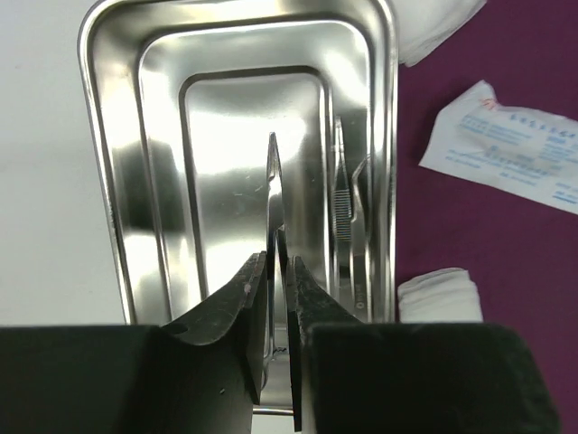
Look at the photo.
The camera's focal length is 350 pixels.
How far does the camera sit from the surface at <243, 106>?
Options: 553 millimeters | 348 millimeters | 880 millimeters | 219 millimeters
219 millimeters
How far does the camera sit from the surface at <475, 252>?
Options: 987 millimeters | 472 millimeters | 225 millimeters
225 millimeters
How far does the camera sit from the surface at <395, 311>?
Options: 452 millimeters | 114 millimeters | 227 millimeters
227 millimeters
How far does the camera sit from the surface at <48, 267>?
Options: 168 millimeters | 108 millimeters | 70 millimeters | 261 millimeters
261 millimeters
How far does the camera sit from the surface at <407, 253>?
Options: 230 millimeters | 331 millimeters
230 millimeters
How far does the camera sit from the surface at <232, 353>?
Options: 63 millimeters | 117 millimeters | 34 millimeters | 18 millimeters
63 millimeters
